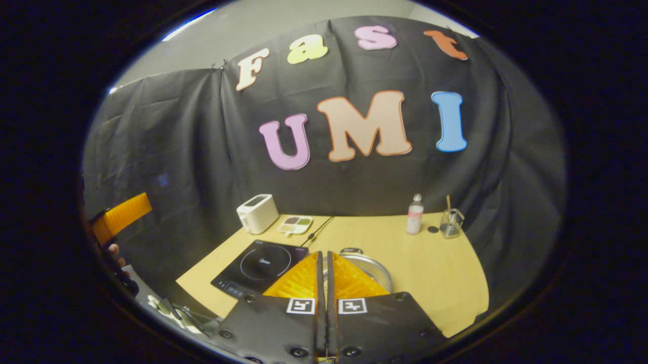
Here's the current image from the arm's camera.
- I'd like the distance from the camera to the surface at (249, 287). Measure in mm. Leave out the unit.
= 353
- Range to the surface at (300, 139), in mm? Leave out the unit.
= 726
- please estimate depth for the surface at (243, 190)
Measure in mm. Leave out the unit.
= 949
